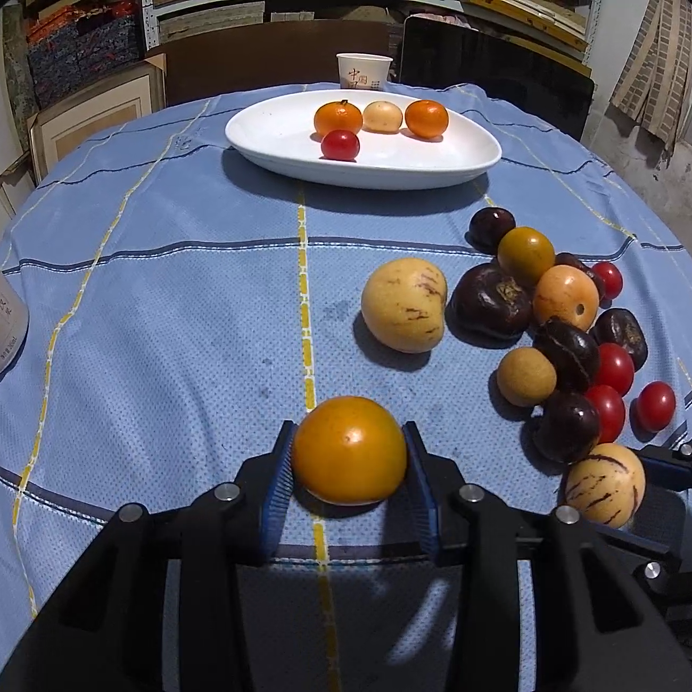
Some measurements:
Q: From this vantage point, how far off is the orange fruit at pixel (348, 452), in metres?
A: Along the camera's viewing axis, the orange fruit at pixel (348, 452) is 0.092 metres out.
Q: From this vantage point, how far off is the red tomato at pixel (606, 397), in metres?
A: Along the camera's viewing axis, the red tomato at pixel (606, 397) is 0.119 metres out.
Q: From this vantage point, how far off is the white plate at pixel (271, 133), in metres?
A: Along the camera's viewing axis, the white plate at pixel (271, 133) is 0.275 metres out.
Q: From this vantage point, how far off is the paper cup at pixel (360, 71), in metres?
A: Along the camera's viewing axis, the paper cup at pixel (360, 71) is 0.298 metres out.
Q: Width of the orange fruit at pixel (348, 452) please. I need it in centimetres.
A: The orange fruit at pixel (348, 452) is roughly 3.6 centimetres across.
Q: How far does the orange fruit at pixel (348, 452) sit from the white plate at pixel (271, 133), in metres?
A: Measured in 3D, the distance from the white plate at pixel (271, 133) to the orange fruit at pixel (348, 452) is 0.322 metres.
